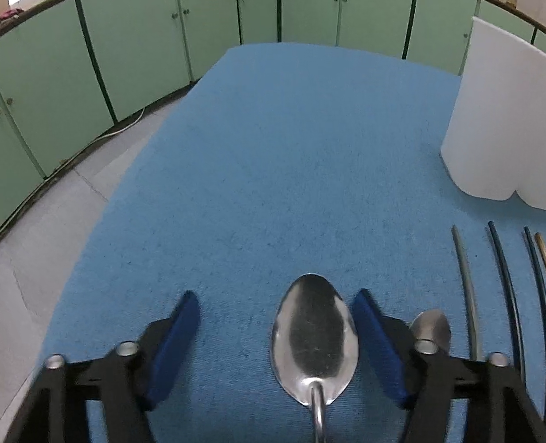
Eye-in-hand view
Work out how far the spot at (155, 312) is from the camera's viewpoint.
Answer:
That's 121 mm.
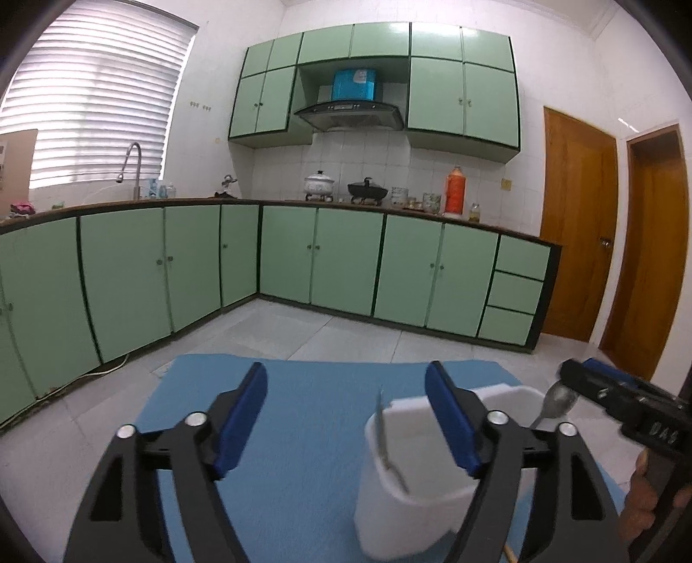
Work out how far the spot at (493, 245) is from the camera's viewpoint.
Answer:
That's 1416 mm.
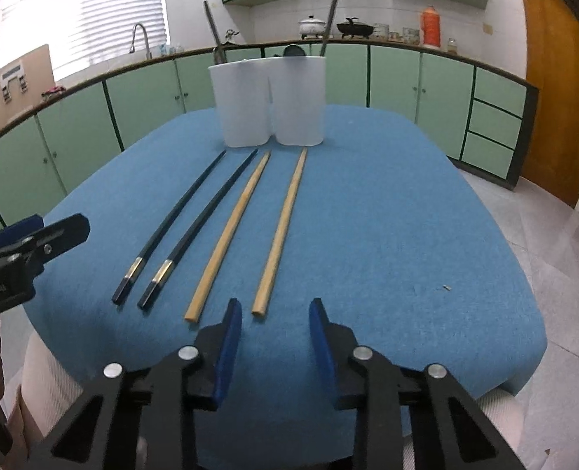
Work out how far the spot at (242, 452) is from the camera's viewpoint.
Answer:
That's 81 mm.
